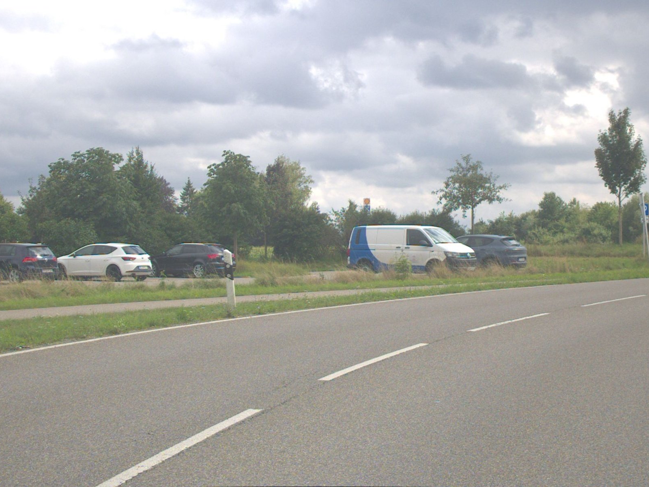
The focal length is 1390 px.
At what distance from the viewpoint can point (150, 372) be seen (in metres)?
13.3

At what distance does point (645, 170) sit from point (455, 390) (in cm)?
6348

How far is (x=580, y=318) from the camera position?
21.0 meters

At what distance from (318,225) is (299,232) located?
1.07 m

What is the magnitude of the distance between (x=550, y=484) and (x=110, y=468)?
2.65 metres

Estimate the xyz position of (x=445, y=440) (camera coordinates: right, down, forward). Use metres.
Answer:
(0.84, 1.36, 9.66)

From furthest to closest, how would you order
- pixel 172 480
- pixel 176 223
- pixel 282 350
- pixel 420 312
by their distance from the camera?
1. pixel 176 223
2. pixel 420 312
3. pixel 282 350
4. pixel 172 480

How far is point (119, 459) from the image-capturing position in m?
8.74

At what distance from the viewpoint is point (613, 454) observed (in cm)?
935

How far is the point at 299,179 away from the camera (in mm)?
72342

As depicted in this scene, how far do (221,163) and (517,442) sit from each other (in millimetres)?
51799

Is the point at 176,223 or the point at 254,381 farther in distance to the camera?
the point at 176,223

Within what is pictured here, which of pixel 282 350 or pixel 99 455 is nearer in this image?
pixel 99 455

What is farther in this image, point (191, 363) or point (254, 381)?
point (191, 363)

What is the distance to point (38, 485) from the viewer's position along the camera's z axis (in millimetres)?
7733

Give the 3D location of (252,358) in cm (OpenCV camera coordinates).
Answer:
(-76, 121, 1471)

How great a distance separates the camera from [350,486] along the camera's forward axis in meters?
8.00

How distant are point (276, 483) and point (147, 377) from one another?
199 inches

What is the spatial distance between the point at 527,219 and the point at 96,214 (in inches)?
1009

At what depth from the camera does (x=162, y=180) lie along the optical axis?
233 ft

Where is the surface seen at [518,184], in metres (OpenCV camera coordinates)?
(10.44, -3.17, 74.87)

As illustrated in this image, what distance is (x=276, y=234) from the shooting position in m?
72.3

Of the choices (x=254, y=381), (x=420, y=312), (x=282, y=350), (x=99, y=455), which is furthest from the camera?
(x=420, y=312)
